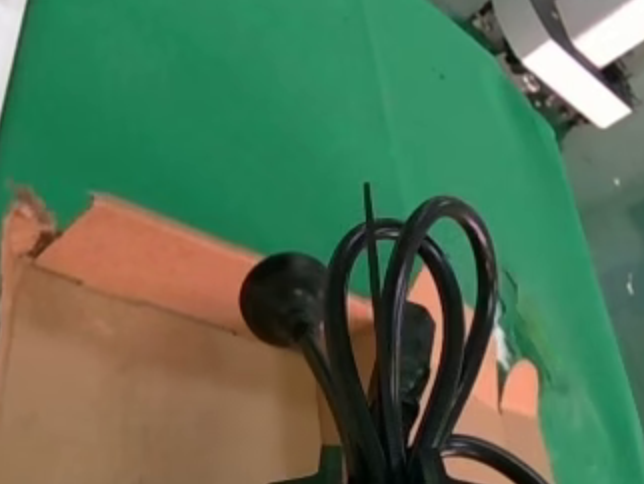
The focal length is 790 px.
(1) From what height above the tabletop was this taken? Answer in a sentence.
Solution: The camera is at 0.29 metres.
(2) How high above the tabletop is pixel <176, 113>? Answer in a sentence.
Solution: Its height is 0.00 metres.
